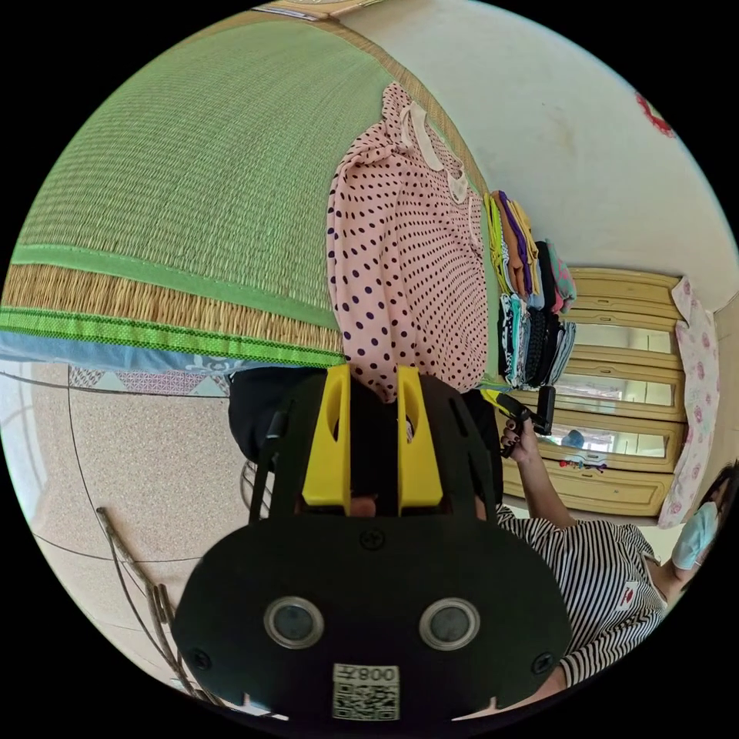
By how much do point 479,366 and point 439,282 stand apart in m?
0.229

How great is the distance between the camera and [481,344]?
508 mm

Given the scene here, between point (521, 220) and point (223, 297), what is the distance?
3.370ft

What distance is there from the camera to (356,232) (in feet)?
0.621

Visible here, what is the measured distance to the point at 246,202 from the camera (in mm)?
119

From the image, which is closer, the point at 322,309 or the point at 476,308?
the point at 322,309

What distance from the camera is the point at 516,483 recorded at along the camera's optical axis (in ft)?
4.567

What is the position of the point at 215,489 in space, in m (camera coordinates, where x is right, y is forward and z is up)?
(-0.529, 0.550, -0.376)

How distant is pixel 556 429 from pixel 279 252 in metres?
1.931

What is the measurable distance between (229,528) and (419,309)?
935 mm

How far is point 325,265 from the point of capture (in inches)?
7.04

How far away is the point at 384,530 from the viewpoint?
0.161 ft

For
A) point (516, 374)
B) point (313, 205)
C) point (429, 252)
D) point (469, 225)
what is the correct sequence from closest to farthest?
point (313, 205)
point (429, 252)
point (469, 225)
point (516, 374)

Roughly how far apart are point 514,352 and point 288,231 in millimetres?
917

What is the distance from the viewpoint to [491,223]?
679mm

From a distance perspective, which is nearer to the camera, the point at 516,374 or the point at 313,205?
the point at 313,205

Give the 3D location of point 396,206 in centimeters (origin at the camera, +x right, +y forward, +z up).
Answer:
(3.2, 24.4, 23.4)

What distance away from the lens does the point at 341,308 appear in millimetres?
183

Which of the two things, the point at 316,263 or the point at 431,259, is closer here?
the point at 316,263

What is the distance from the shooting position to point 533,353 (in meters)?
0.999

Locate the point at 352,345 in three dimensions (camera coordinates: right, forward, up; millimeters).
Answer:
(-19, 197, 29)

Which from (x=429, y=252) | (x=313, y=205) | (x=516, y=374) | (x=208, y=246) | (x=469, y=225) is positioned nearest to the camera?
(x=208, y=246)
